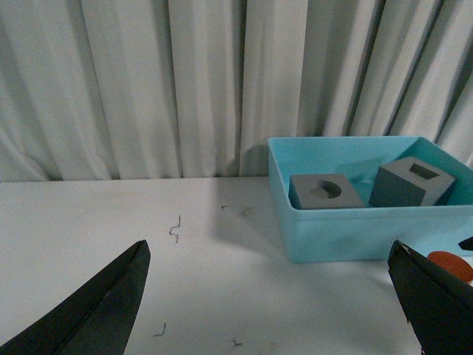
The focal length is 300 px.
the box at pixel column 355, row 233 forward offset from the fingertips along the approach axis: 23 cm.
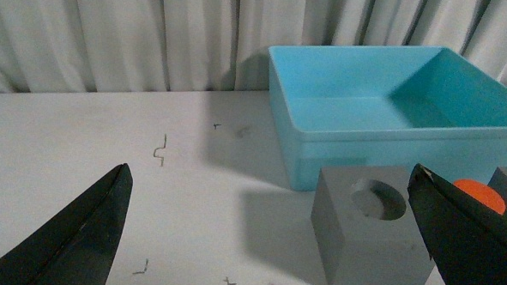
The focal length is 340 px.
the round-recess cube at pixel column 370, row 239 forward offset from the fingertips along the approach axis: 11 cm.
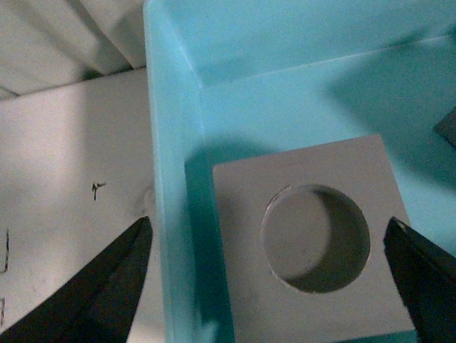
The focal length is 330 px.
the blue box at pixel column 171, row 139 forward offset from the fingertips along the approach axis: 8 cm.
